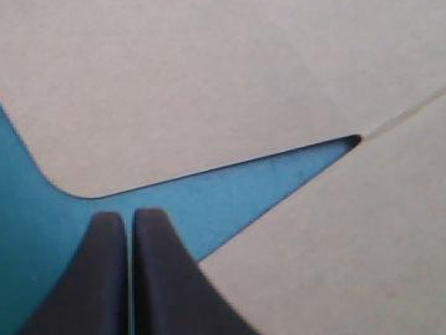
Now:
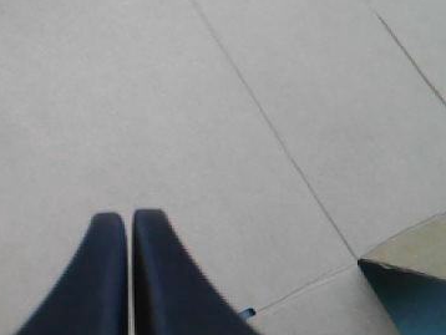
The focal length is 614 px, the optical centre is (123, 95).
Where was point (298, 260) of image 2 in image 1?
[417, 75]
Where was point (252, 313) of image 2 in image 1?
[354, 147]
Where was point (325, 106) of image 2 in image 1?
out of view
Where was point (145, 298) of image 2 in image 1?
on the gripper
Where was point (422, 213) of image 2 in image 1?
out of view
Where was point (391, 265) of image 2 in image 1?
out of view
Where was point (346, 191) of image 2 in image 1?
out of view
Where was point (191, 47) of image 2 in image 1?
out of view
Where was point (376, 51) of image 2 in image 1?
out of view
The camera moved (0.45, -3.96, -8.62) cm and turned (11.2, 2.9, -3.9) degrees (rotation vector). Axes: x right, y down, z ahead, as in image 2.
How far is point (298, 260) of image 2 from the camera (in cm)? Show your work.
Match in image 1: (417, 75)
Lens distortion: small
Corrected for the turn = (417, 75) rotated by (-11.2, -2.9, 3.9) degrees = (380, 214)
Disparity in x = 380 - 298 = 82 px
Pixels from centre = 380 - 123 = 257 px
Depth = (focal length * move right - pixels from centre * move ahead) / disparity = (614 * 0.45 - 257 * (-8.62)) / 82 = (276.3 - (-2215.34)) / 82 = 2491.64 / 82 = 30.4 cm
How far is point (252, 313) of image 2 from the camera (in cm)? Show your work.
Match in image 1: (354, 147)
Lens distortion: small
Corrected for the turn = (354, 147) rotated by (-11.2, -2.9, 3.9) degrees = (319, 285)
Disparity in x = 319 - 252 = 67 px
Pixels from centre = 319 - 123 = 196 px
Depth = (focal length * move right - pixels from centre * move ahead) / disparity = (614 * 0.45 - 196 * (-8.62)) / 67 = (276.3 - (-1689.52)) / 67 = 1965.82 / 67 = 29.3 cm
